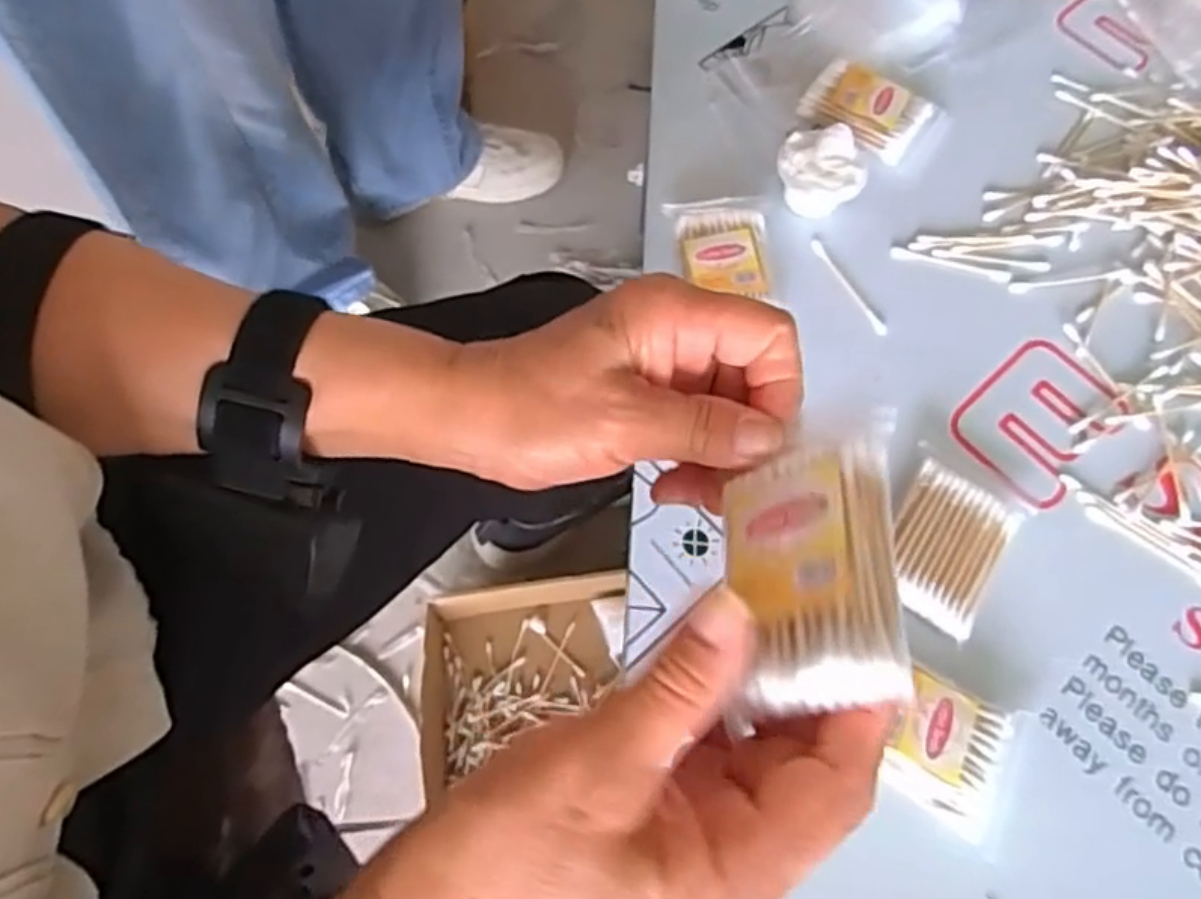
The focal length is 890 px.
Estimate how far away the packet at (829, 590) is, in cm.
25.8
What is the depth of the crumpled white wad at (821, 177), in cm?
54.9
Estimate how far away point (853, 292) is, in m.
0.535
